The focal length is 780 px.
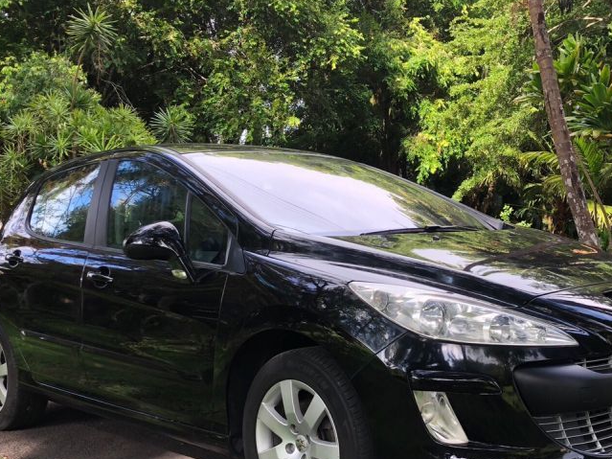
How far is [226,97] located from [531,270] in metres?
14.1

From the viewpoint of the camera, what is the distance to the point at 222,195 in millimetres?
3438

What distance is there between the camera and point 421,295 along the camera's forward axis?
2709mm

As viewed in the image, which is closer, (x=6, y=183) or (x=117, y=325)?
(x=117, y=325)

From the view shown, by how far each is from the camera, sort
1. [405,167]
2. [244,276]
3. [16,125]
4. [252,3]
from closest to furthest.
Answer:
[244,276] < [16,125] < [252,3] < [405,167]

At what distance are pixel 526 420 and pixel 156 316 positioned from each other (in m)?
1.67

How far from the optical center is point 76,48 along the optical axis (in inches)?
614

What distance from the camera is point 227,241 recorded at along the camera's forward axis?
329 centimetres

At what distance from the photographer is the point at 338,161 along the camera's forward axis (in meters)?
4.41

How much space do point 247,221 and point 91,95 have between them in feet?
38.4

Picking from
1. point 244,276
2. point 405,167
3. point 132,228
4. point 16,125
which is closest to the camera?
point 244,276

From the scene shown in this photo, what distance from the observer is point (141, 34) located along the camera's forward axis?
1638 cm

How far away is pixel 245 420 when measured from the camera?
3.11 metres

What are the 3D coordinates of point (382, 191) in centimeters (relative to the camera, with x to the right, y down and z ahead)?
(40, -20, 401)

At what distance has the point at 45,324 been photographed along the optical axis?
4145mm

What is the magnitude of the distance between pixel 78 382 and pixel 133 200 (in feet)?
3.15

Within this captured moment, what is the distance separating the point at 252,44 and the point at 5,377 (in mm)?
13077

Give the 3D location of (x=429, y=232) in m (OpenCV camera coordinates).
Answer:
(0.57, 0.01, 3.55)

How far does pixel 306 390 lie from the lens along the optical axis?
289 centimetres

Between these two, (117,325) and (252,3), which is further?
(252,3)

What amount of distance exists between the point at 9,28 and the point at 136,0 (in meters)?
2.80

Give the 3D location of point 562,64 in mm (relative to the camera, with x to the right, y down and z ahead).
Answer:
(4631, -2974, 13858)

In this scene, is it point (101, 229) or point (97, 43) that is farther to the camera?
point (97, 43)
